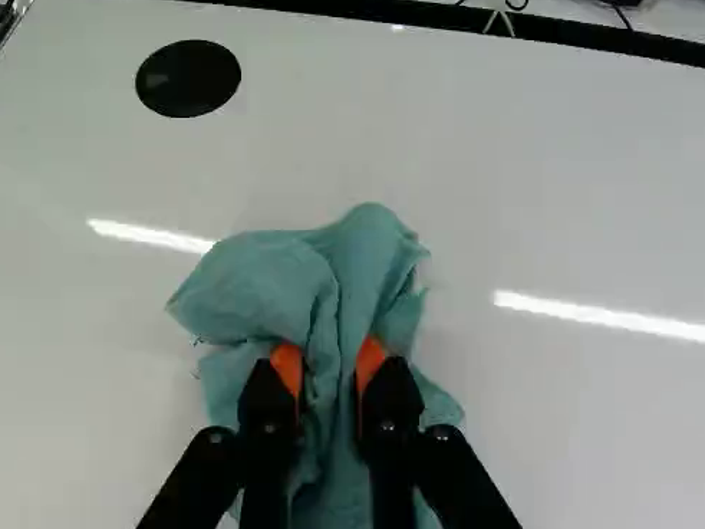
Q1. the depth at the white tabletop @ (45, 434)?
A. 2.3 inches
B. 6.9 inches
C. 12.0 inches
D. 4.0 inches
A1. B

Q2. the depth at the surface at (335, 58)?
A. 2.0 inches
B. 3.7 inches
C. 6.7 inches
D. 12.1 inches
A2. D

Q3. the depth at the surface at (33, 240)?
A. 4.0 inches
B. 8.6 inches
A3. B

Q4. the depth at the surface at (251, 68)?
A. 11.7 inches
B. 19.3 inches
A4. A

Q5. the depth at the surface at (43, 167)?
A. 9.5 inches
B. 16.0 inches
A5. A

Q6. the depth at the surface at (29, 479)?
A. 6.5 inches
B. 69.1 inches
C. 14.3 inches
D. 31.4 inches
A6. A

